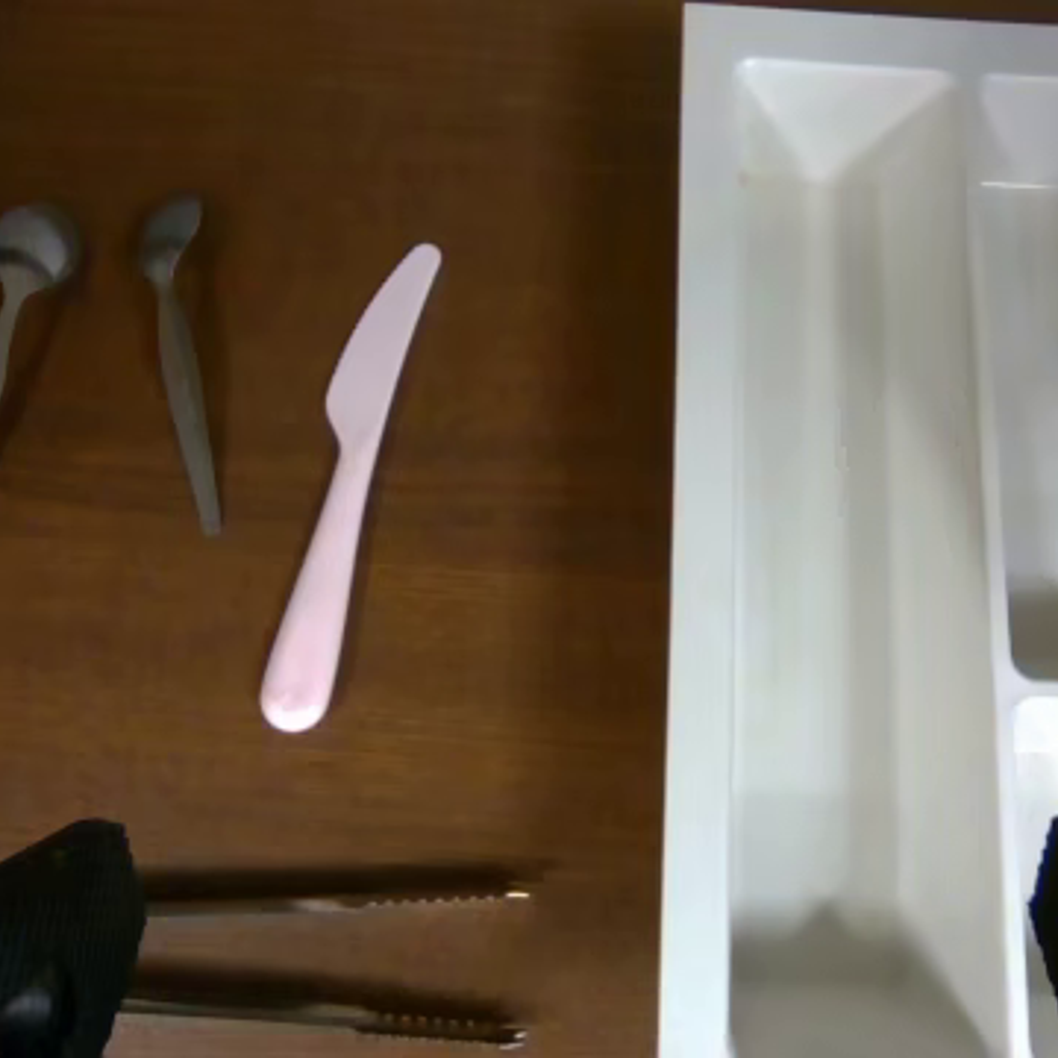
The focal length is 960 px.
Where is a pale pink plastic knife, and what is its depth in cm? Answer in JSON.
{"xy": [307, 650], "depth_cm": 30.3}
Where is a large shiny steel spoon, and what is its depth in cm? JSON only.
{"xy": [33, 236], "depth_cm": 33.1}
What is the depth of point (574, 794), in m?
0.299
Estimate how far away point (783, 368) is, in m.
0.333
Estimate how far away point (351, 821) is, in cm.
29.5
